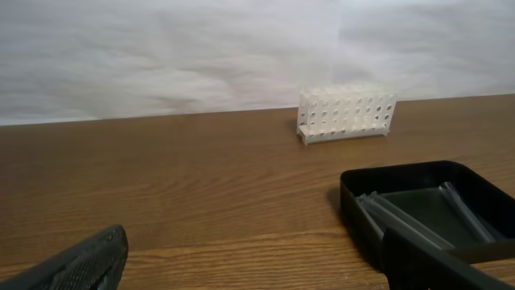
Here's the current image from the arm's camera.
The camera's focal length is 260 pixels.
<question>Quick check: fingertips to the test tube at (447, 189), along the approach axis, how far?</question>
<answer>24.3 centimetres</answer>
<question>how far in front of the tool tip is the black tray at (406, 184), along the approach</question>
<answer>24.7 centimetres</answer>
<question>Do I correct left or right to get aligned with the black tray at (406, 184)?</question>
<answer>right</answer>
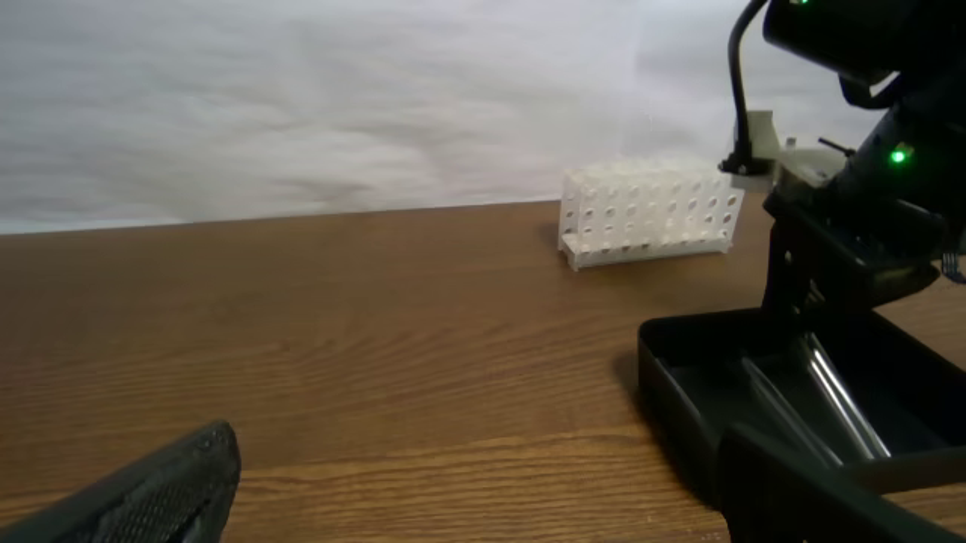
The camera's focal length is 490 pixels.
<question>Quick check: fingertips to the black tray at (903, 382), along the approach axis, how far?</question>
<answer>20.9 centimetres</answer>
<question>Do I correct left or right to get aligned with the black tray at (903, 382)?</question>
<answer>right</answer>
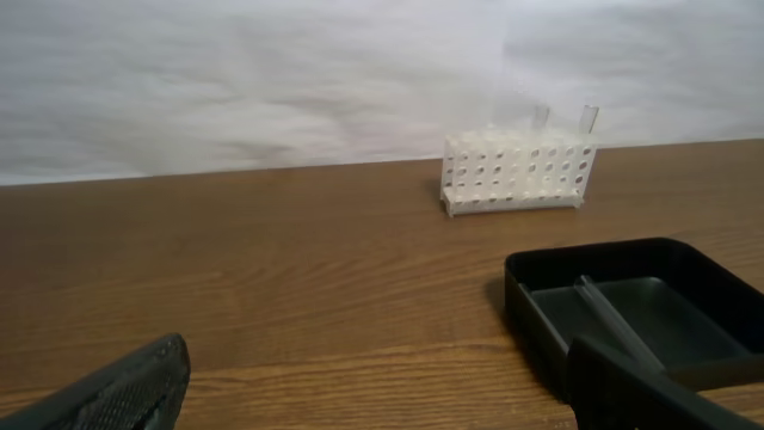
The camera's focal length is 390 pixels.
<question>Quick check: fingertips to the black tray at (657, 302), along the approach axis, how far?</question>
<answer>22.3 centimetres</answer>
<question>Do I correct left or right to get aligned with the black tray at (657, 302)?</question>
<answer>right</answer>
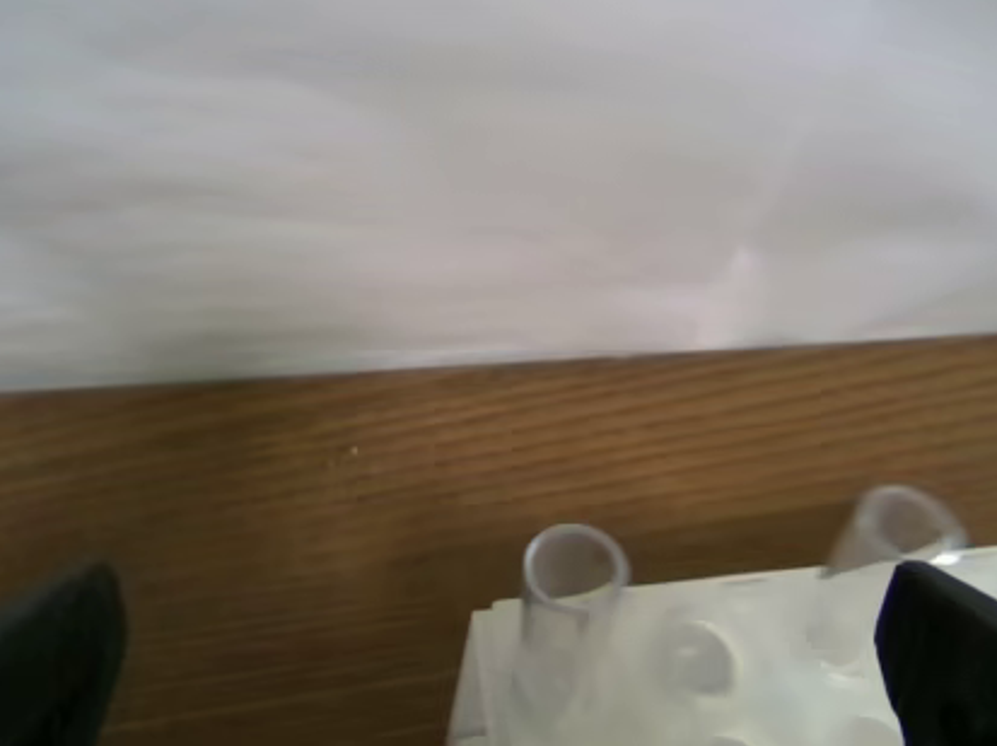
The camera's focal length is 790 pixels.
<question>Quick check: fingertips to the test tube at (568, 648), along the approach axis, how far?</question>
<answer>4.4 centimetres</answer>
<question>Do I correct left or right to get aligned with the test tube at (568, 648)?</question>
<answer>right</answer>
